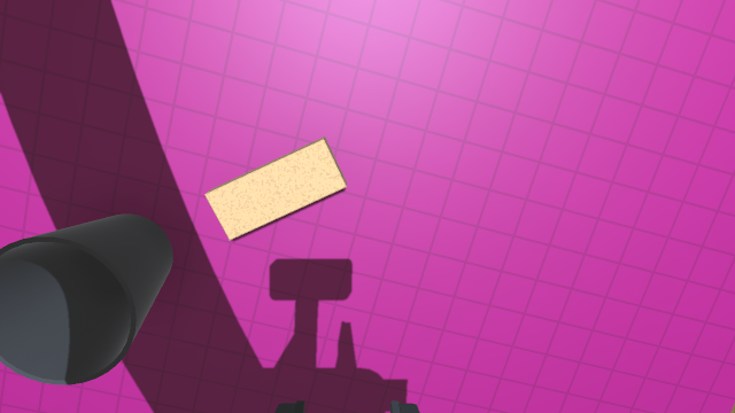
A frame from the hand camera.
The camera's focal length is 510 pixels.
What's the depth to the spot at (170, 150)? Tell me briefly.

It's 379 millimeters away.

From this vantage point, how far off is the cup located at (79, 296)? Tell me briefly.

368 millimeters from the camera.

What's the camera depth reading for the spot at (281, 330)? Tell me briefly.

416 millimeters.

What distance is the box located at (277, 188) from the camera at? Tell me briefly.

About 367 millimeters.

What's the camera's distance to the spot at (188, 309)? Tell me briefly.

It's 408 millimeters away.

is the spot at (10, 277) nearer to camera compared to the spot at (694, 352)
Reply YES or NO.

YES.

